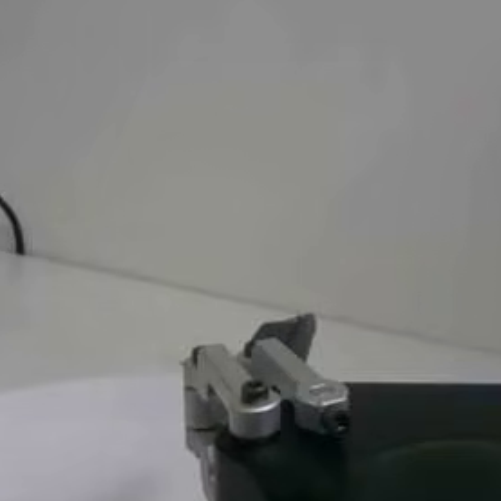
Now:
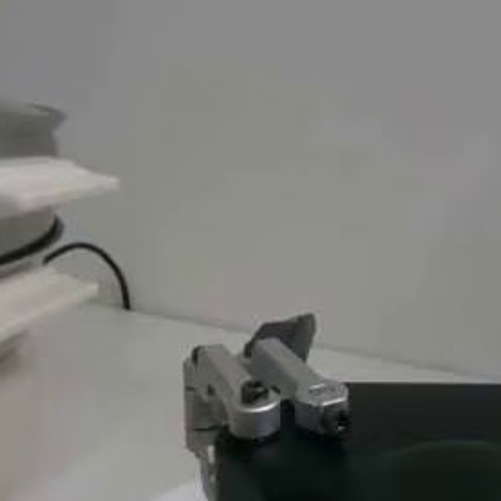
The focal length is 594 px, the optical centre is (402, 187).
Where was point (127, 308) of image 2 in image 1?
[20, 252]
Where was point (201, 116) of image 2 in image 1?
[103, 55]
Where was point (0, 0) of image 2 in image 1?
out of view
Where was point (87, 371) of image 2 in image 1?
out of view
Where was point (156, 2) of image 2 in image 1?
out of view
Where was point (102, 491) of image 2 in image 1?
out of view
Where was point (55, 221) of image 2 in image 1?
out of view
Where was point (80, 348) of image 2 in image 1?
out of view
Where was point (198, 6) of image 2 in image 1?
out of view
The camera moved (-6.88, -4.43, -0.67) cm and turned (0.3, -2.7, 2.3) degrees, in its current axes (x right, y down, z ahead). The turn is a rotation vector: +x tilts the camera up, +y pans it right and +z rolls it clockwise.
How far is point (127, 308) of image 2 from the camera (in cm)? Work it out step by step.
Match in image 1: (20, 252)
Lens distortion: small
With the camera's turn undone = (20, 252) rotated by (-0.3, 2.7, -2.3) degrees = (61, 268)
Shift in x = 61 - 127 = -66 px
Pixels from centre = 61 - 402 = -341 px
Depth = (focal length * move right - pixels from centre * move ahead) / shift = (594 * (-6.88) - (-341) * (-0.67)) / (-66) = (-4086.72 - 228.47) / (-66) = -4315.19 / (-66) = 65.4 cm
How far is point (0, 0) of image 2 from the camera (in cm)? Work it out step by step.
Match in image 1: out of view, so can't triangulate
Depth ≈ 64.3 cm
